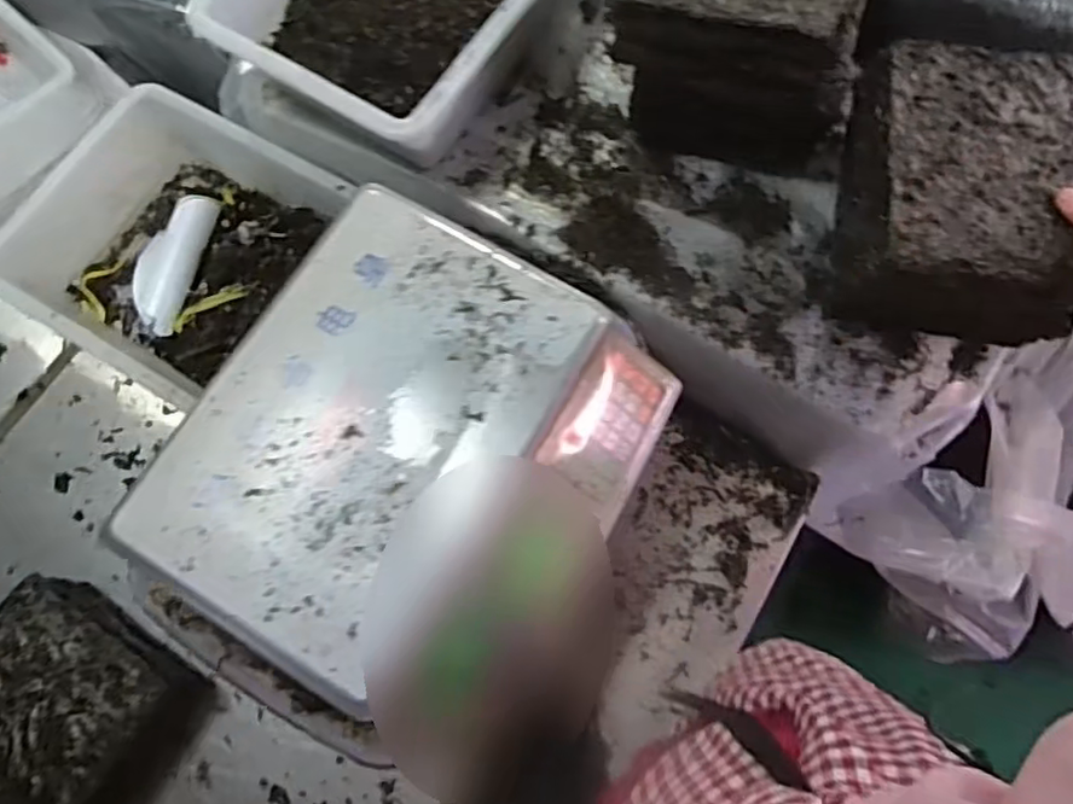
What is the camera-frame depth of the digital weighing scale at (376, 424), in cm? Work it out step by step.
Opposite edges: (548, 274), (260, 660)
Real size across the line of sight: about 36.7 cm
Apparent size = sqrt((548 - 260)^2 + (660 - 274)^2) = 482 px
Focal length: about 740 px
Distance = focal length * real size / apparent size = 740 * 36.7 / 482 = 56.3 cm
